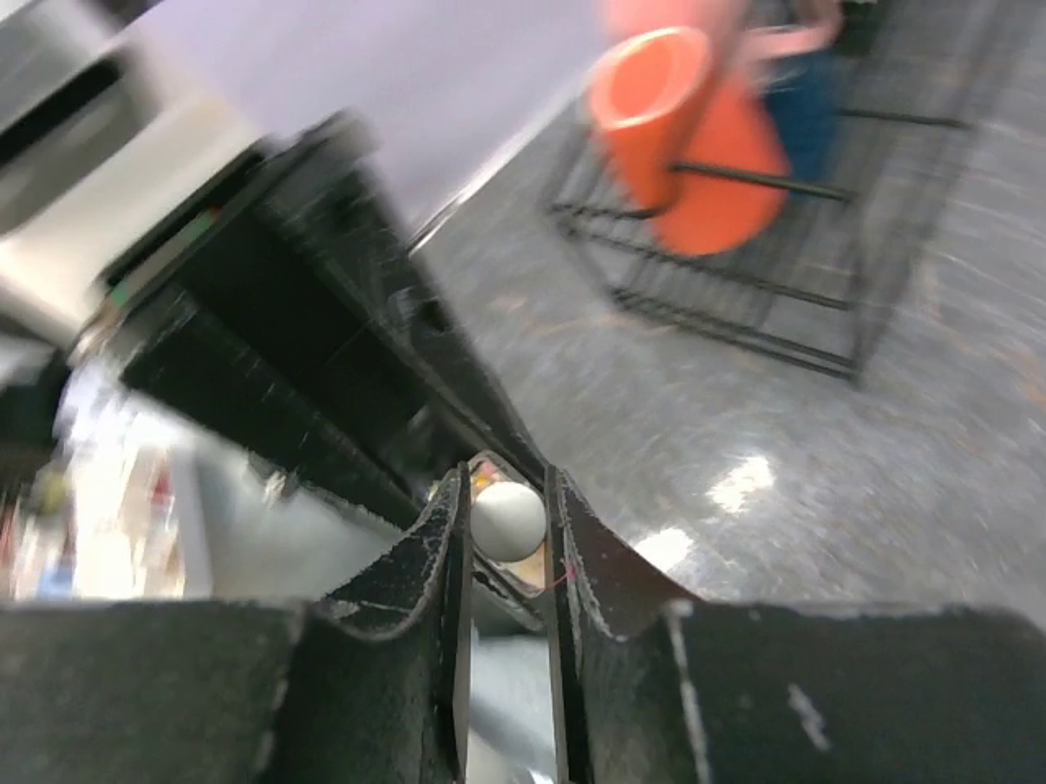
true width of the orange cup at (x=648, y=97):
7.8 cm.
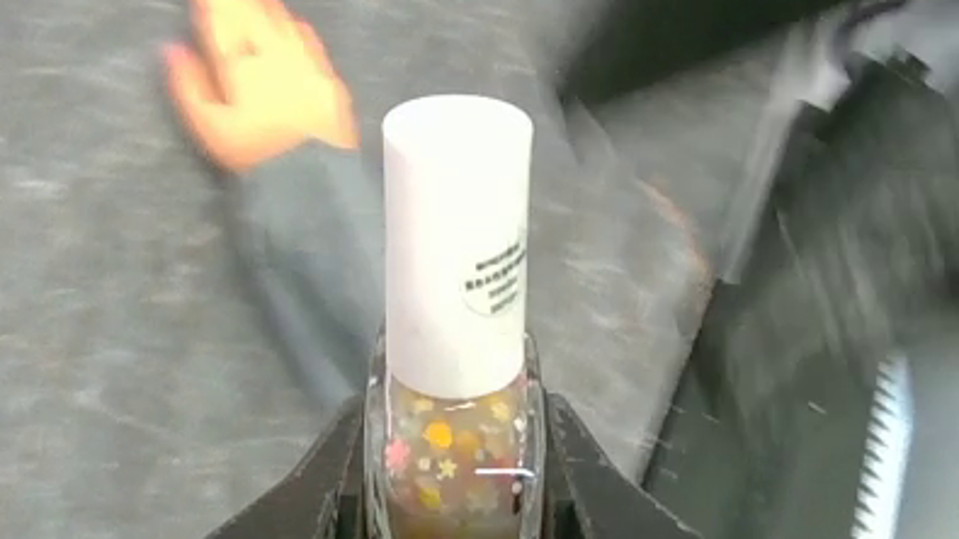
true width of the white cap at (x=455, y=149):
1.5 cm.
